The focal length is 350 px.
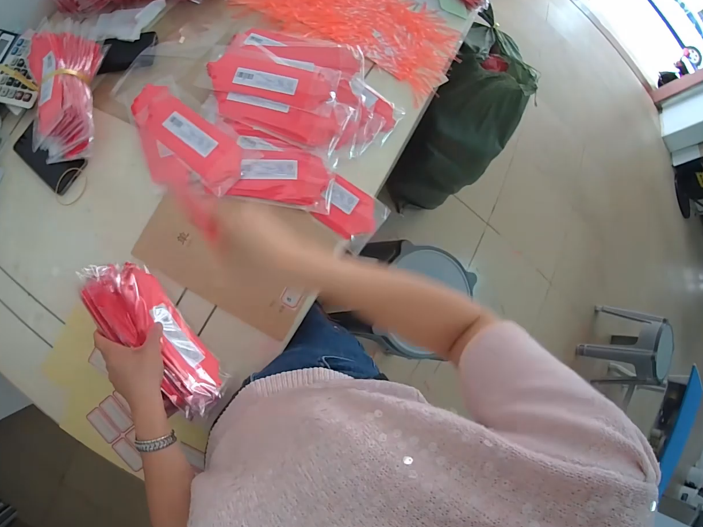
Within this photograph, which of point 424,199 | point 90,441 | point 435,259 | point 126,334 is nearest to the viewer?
point 126,334

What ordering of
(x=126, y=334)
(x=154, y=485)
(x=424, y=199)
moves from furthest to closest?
(x=424, y=199), (x=126, y=334), (x=154, y=485)

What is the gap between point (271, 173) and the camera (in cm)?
48.9

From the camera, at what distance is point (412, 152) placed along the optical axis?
1106 millimetres

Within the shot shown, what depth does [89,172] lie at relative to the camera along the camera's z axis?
0.428m

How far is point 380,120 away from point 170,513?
628 mm

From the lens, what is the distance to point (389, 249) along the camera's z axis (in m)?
0.947

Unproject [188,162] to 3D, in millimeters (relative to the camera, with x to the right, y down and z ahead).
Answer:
(-233, -153, 464)

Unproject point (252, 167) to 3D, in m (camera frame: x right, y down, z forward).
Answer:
(-0.140, -0.141, 0.486)

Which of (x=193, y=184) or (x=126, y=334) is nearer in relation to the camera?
(x=126, y=334)

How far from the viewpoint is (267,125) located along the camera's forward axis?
48.7 centimetres

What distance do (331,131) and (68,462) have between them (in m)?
1.643

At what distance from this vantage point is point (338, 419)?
24.2cm

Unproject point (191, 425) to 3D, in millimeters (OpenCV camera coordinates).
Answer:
(-234, 247, 453)

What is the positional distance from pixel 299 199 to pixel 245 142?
0.398 ft

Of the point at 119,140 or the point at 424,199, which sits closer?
the point at 119,140

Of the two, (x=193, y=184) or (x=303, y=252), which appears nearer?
(x=303, y=252)

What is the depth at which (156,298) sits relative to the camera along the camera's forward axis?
0.416 metres

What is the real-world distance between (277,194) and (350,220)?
115 millimetres

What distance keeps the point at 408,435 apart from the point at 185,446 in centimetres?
41.2

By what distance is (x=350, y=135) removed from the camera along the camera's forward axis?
523 millimetres

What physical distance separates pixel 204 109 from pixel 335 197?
247 mm

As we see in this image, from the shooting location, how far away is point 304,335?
57.4 cm
